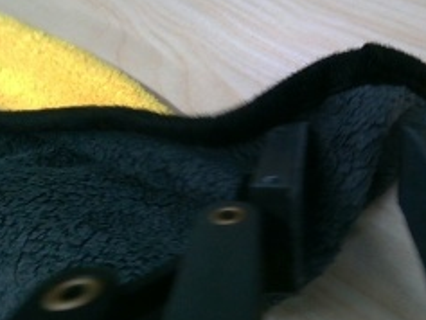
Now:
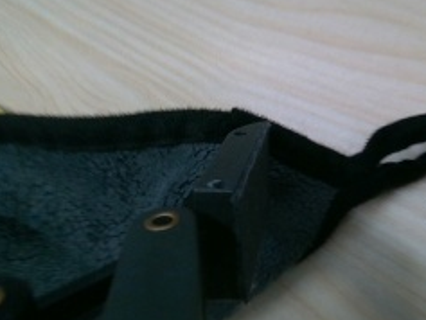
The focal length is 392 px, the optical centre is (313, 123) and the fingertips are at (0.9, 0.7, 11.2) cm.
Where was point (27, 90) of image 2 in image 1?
[103, 12]
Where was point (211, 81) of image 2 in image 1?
[286, 12]
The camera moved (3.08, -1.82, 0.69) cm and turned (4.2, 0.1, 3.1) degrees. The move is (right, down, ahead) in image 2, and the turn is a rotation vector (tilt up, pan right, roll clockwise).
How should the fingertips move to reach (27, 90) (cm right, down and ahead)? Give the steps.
Match in image 1: (103, 12)
Lens distortion: small
Corrected for the turn = (103, 12) rotated by (-4.2, -0.1, -3.1) degrees = (101, 54)
Shift in x = 101 - 27 = 74 px
Pixels from centre = 101 - 313 = -212 px
Depth = (focal length × move right - pixels from centre × move ahead) / shift = (392 × 3.08 - (-212) × 0.69) / 74 = (1207.36 - (-146.28)) / 74 = 1353.64 / 74 = 18.3 cm
Right of the camera ≈ -13.5 cm
Down from the camera ≈ -1.6 cm
From the fingertips = (right, down, depth) - fingertips = (-13.5, -1.6, 18.3) - (0.9, 0.7, 11.2) = (-14.4, -2.3, 7.1) cm
Between the fingers? no
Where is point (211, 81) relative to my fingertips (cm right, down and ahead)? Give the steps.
Match in image 1: (286, 12)
Lens distortion: small
Corrected for the turn = (286, 12) rotated by (-4.2, -0.1, -3.1) degrees = (281, 44)
Shift in x = 281 - 211 = 70 px
Pixels from centre = 281 - 313 = -32 px
Depth = (focal length × move right - pixels from centre × move ahead) / shift = (392 × 3.08 - (-32) × 0.69) / 70 = (1207.36 - (-22.08)) / 70 = 1229.44 / 70 = 17.6 cm
Right of the camera = (x - centre x) × depth / focal length = (211 - 313) × 17.6 / 392 = -4.6 cm
Down from the camera = (y - centre y) × depth / focal length = (81 - 123) × 17.6 / 392 = -1.9 cm
From the fingertips = (right, down, depth) - fingertips = (-4.6, -1.9, 17.6) - (0.9, 0.7, 11.2) = (-5.5, -2.6, 6.4) cm
Between the fingers? no
